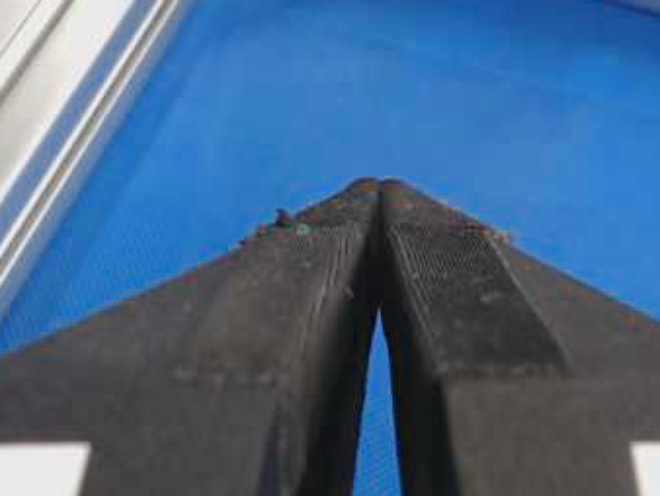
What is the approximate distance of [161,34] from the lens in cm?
27.9

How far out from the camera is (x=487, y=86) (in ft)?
0.942

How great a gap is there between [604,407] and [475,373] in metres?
0.010

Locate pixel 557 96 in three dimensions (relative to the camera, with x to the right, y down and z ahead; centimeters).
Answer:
(5.3, -3.5, 28.7)

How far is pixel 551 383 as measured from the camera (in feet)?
0.246

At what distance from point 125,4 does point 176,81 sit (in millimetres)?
29

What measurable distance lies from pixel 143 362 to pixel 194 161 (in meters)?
0.190

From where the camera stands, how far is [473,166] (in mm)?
274

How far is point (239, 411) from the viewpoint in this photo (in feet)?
0.241

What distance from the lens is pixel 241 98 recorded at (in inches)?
11.06

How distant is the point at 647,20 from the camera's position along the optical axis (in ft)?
0.992

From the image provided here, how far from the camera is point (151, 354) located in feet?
0.276

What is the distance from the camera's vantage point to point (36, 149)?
236 mm

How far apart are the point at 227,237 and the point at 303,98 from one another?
42mm

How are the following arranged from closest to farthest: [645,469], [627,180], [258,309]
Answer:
[645,469], [258,309], [627,180]

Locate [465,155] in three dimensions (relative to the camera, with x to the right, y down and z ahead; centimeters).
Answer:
(3.0, -2.1, 27.5)

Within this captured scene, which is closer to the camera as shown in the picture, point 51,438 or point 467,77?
point 51,438

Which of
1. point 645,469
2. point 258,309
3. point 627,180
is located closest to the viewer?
point 645,469

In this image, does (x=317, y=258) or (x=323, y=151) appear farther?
(x=323, y=151)

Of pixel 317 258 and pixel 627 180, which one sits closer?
pixel 317 258

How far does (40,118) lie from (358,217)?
0.390 feet

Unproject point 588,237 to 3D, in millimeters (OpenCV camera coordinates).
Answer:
(55, -2, 264)

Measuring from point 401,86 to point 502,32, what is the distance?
0.032 meters
